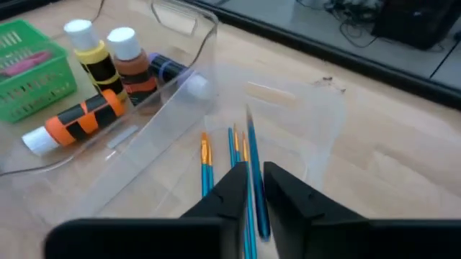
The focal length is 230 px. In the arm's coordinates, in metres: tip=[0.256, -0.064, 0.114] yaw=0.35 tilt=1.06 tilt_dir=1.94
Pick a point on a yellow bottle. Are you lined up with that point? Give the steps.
Yellow bottle: at (91, 53)
Going straight down, the gripper lands at: (249, 239)
Error right in the picture ≈ -0.165 m
Error up in the picture ≈ 0.170 m
Picture right, in the arm's axes = (cos(yaw), sin(yaw)) = (cos(0.35), sin(0.35)) = (0.939, 0.343)
Picture up, in the arm's axes = (-sin(yaw), cos(yaw)) = (-0.343, 0.939)
Move = error right × picture right + error up × picture up = -0.165 × (0.939, 0.343) + 0.170 × (-0.343, 0.939) = (-0.213, 0.103) m
Goal = tip + move = (0.256, -0.064) + (-0.213, 0.103) = (0.043, 0.039) m
Length of the move = √((-0.213)² + 0.103²) = 0.237 m
Lined up (within 0.02 m)? 0.237 ≥ 0.02, so no
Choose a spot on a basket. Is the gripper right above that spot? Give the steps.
Basket: at (34, 88)
Going straight down, the gripper lands at: (249, 239)
Error right in the picture ≈ -0.257 m
Error up in the picture ≈ 0.165 m
Picture right, in the arm's axes = (cos(yaw), sin(yaw)) = (cos(0.35), sin(0.35)) = (0.939, 0.343)
Picture up, in the arm's axes = (-sin(yaw), cos(yaw)) = (-0.343, 0.939)
Move = error right × picture right + error up × picture up = -0.257 × (0.939, 0.343) + 0.165 × (-0.343, 0.939) = (-0.298, 0.067) m
Goal = tip + move = (0.256, -0.064) + (-0.298, 0.067) = (-0.042, 0.003) m
Length of the move = √((-0.298)² + 0.067²) = 0.305 m
Lined up (within 0.02 m)? 0.305 ≥ 0.02, so no
